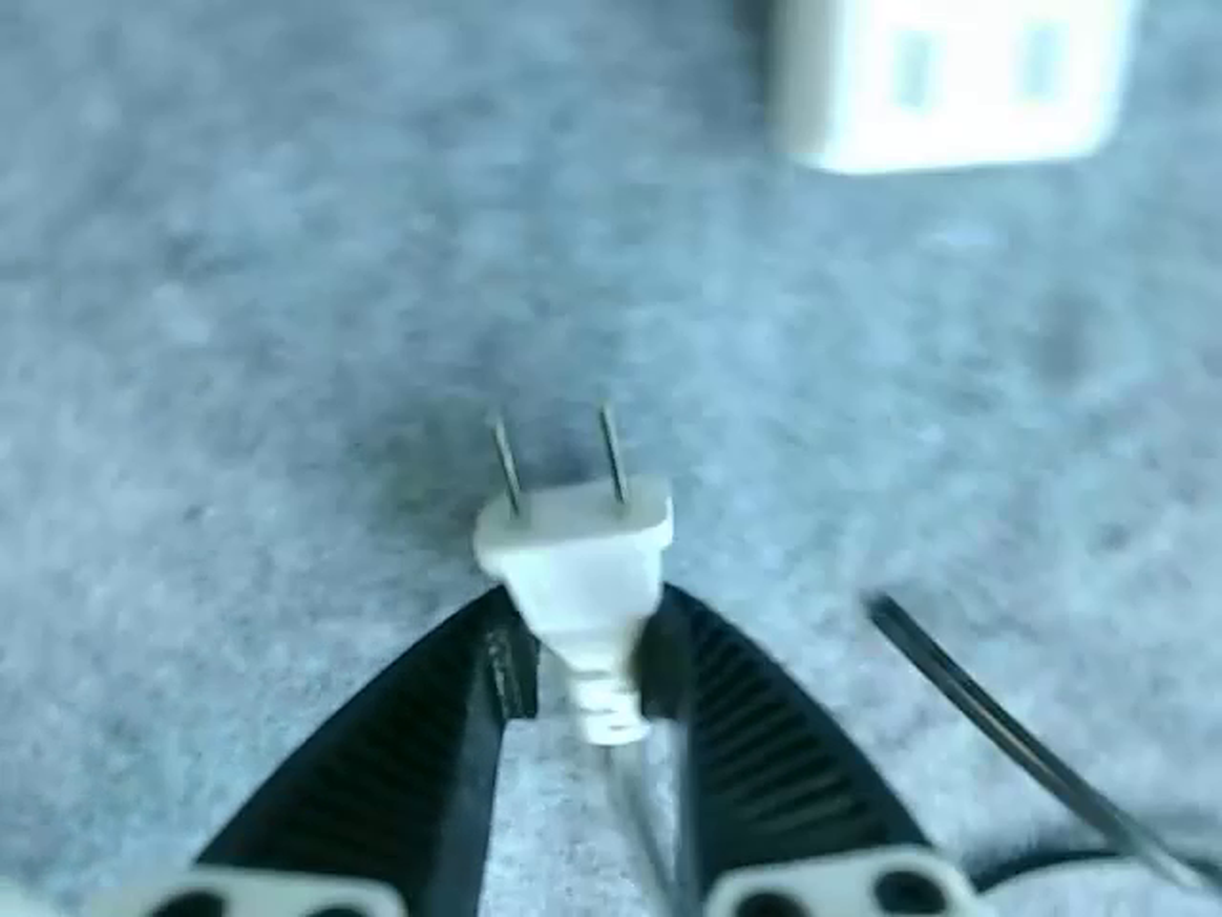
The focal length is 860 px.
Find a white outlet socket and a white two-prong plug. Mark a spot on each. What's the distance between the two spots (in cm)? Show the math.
White outlet socket: at (946, 79), depth ≈ 8.4 cm
White two-prong plug: at (571, 537), depth ≈ 10.1 cm
Difference in the image plane ≈ 6.0 cm
Depth difference = 10.1 − 8.4 = 1.7 cm
Total distance = √(difference in the image plane² + depth difference²) = √(6.0² + 1.7²) = 6.2 cm
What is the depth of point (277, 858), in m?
0.078
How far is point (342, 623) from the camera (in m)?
0.121
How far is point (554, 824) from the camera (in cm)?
13.7
